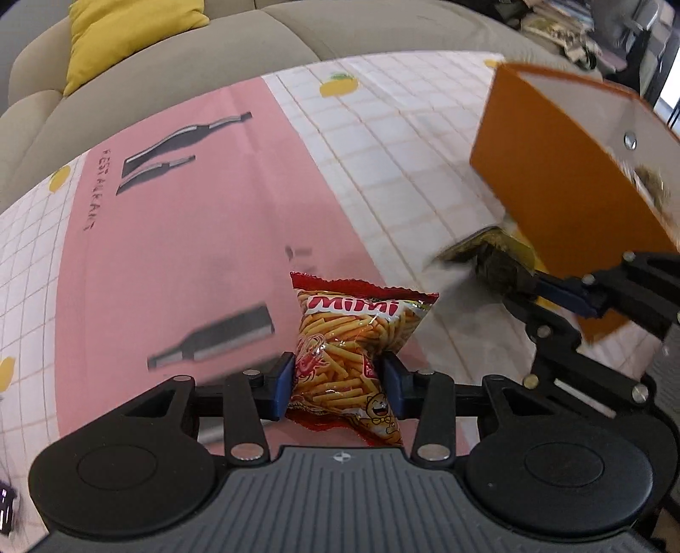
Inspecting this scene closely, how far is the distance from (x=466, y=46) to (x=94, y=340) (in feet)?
2.600

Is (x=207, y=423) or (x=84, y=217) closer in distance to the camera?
(x=207, y=423)

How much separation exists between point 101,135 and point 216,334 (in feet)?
1.481

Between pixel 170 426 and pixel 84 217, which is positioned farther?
pixel 84 217

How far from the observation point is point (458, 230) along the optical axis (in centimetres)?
24.9

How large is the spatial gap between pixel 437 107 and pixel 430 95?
0.034 m

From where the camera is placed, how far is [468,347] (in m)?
0.202

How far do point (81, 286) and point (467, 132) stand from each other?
1.458ft

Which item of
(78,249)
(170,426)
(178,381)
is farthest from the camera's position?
(78,249)

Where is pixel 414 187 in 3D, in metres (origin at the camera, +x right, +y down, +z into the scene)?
(0.067, -0.088, 0.273)

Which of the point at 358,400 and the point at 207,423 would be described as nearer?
the point at 358,400

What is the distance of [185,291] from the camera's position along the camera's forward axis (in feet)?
0.742

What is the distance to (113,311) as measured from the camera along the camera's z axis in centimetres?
21.9

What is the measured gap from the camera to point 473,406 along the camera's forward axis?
0.089 m

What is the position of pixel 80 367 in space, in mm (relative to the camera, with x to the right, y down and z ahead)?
(-220, 70, 194)

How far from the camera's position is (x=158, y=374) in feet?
0.641

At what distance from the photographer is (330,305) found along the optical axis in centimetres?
14.3

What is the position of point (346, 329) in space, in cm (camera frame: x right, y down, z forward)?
(0.2, 1.9, 13.3)

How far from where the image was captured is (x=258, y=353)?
0.667 feet

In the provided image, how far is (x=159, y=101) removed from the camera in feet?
1.309

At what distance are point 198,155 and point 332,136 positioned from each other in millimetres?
151

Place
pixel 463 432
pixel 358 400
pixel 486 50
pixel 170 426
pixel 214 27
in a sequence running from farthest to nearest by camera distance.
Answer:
pixel 214 27 → pixel 486 50 → pixel 463 432 → pixel 358 400 → pixel 170 426

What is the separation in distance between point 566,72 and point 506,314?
25.9 centimetres
